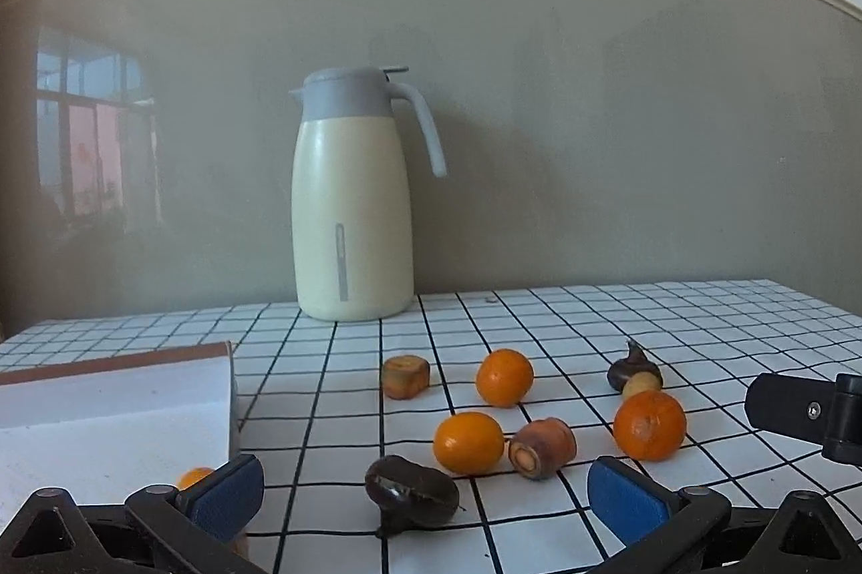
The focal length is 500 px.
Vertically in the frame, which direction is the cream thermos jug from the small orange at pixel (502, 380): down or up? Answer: up
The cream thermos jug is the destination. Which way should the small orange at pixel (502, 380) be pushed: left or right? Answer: left
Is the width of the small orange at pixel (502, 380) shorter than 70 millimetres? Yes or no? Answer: yes
